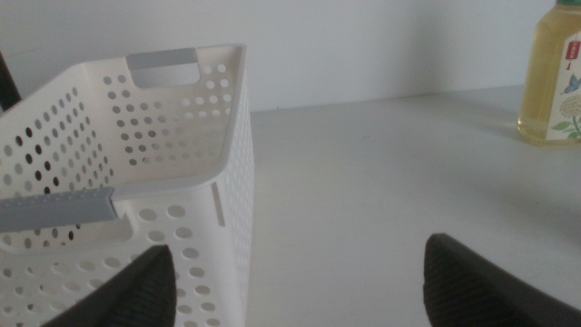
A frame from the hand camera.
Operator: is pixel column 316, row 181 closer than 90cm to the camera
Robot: Yes.
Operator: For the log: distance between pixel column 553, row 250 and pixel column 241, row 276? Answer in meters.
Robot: I get 0.246m.
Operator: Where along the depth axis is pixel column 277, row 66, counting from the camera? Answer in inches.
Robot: I'd say 24.1in.
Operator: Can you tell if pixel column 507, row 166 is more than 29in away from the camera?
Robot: No.
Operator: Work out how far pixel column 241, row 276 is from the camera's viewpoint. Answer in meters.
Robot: That's 0.285m.
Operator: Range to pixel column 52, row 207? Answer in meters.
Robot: Somewhere near 0.205m.
